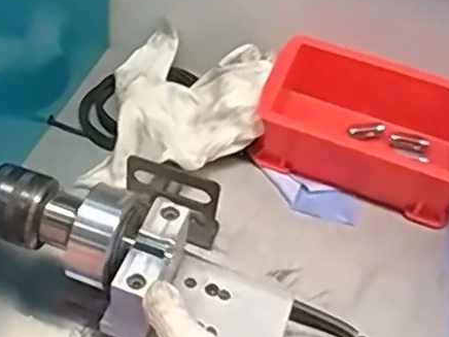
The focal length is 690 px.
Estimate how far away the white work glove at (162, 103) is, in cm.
51.2
